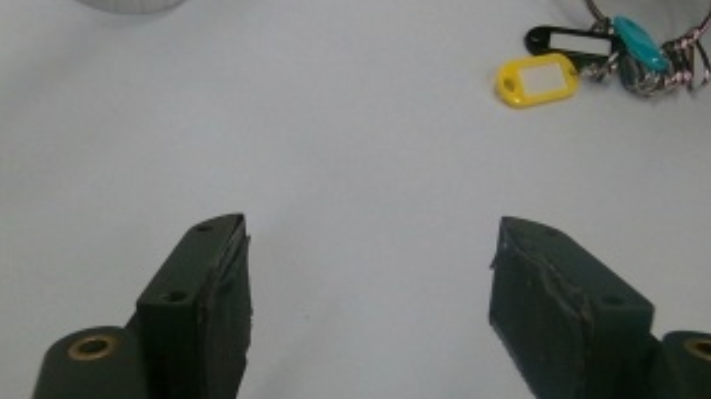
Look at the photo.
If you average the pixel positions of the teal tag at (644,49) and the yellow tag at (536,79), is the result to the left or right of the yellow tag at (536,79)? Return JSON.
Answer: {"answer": "right"}
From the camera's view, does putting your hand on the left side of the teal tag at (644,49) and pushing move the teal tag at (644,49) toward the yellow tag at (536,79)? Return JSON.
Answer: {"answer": "no"}
